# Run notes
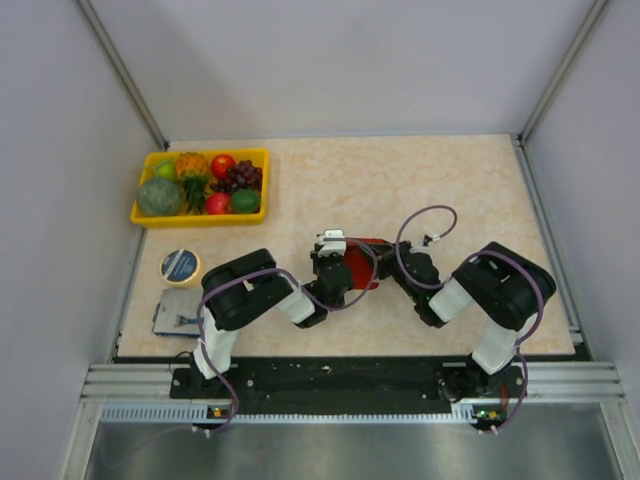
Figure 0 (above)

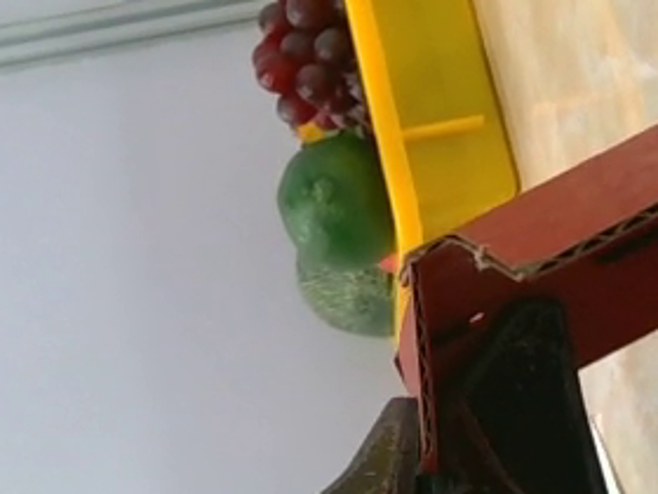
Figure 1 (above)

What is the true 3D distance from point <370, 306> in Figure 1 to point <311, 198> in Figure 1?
24.5 cm
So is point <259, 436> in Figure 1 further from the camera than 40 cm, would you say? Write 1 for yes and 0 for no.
1
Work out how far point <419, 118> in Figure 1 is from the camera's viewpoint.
43.6 cm
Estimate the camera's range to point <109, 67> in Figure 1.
87.1 cm
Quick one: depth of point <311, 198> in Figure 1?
43.6 cm
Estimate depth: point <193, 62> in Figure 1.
86.8 cm
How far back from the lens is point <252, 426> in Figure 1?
78.5 cm
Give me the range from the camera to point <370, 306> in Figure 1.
66.9 cm
